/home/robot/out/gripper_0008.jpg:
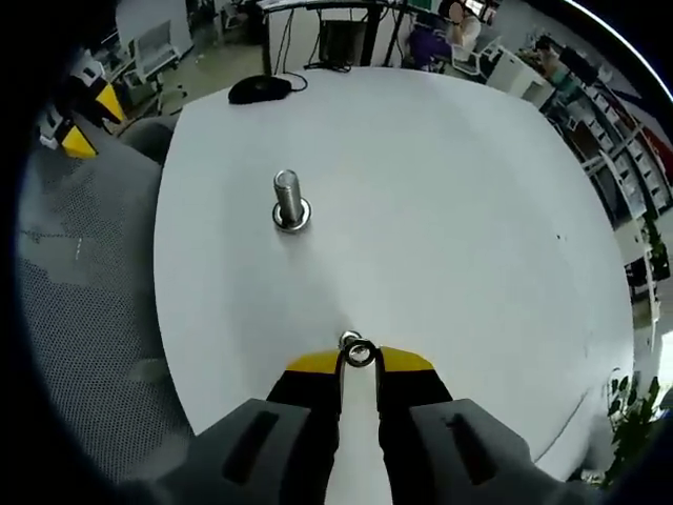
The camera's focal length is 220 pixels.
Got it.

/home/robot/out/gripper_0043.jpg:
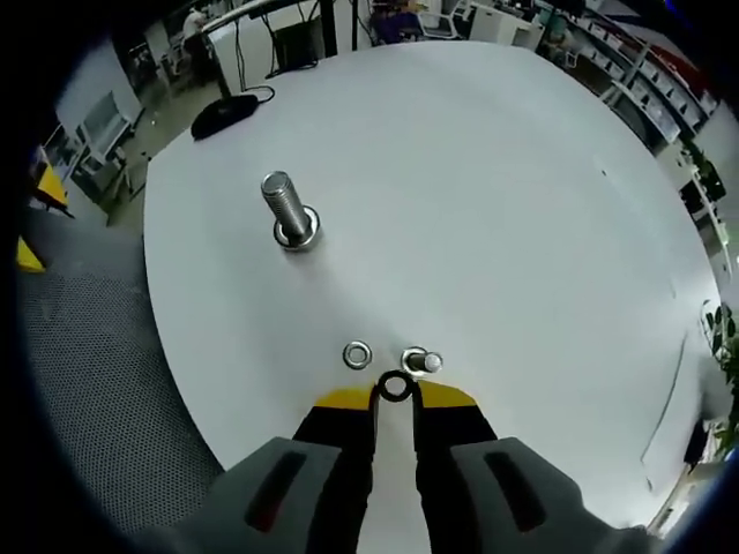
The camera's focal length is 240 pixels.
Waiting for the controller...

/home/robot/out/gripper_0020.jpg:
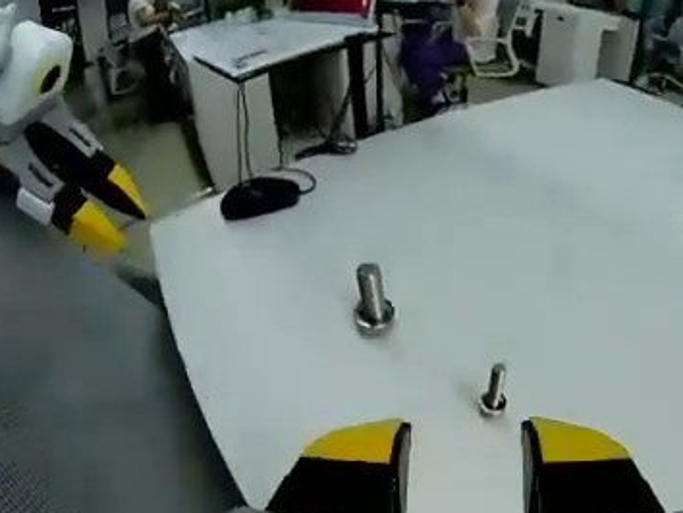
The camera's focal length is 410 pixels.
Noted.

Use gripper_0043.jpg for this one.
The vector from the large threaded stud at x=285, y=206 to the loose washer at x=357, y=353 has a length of 10.6 centimeters.
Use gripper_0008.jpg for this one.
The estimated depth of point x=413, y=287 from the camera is 20.4 centimeters.
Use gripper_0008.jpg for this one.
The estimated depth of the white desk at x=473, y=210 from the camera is 24.7 centimeters.
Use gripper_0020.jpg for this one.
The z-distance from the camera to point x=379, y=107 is 231.2 centimeters.
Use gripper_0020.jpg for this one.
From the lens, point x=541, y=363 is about 30.0 centimeters away.
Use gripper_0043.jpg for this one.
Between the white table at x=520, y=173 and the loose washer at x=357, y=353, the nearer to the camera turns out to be the loose washer.
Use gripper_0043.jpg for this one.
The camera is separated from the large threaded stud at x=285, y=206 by 13.6 centimeters.
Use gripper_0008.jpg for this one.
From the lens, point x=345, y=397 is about 16.2 centimeters away.
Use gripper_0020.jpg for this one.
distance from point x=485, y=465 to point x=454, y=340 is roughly 11.8 centimeters
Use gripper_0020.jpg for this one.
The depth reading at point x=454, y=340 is 33.6 centimeters.
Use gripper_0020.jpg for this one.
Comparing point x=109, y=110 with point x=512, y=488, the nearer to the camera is point x=512, y=488.
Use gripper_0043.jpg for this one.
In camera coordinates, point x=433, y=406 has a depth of 8.2 centimeters.
